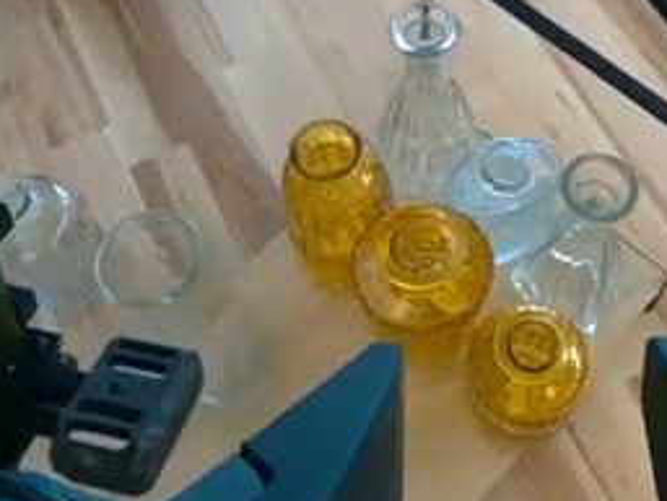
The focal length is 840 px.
> Say whether the surface at 240,484 is located less than 10 cm from the camera that shot this. Yes or no?
Yes
> Is the surface at 221,188 farther from the camera than the surface at 185,343, or is it the other way around?
The surface at 221,188
> What's the camera depth reading for the surface at 141,55?
65.6 cm
> What is the distance between the surface at 598,138 and the surface at 240,484, measured point to point?
56.0 cm
